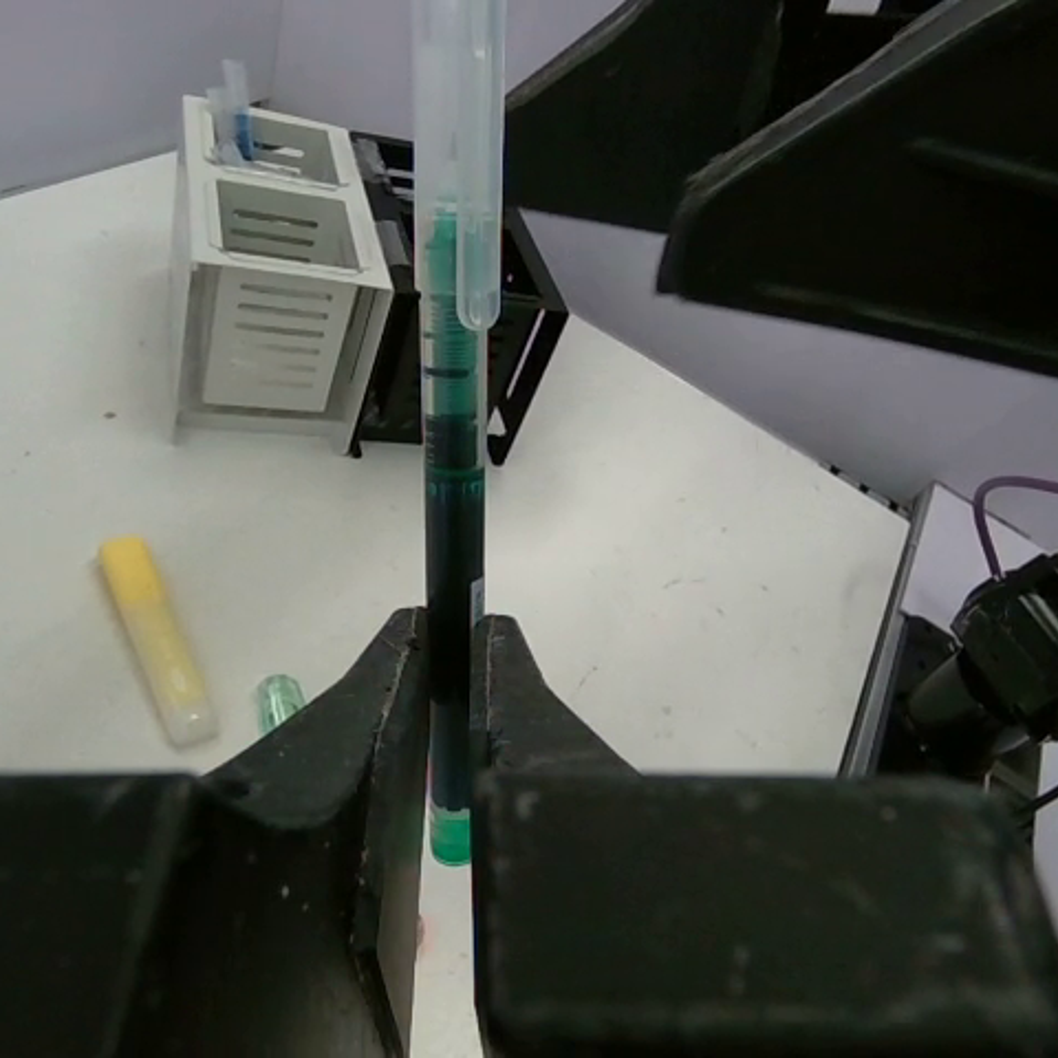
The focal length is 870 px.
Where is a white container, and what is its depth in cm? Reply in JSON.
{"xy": [281, 285], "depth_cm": 46.1}
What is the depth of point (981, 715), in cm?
50.2
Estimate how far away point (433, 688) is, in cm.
13.5
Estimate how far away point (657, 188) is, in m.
0.177
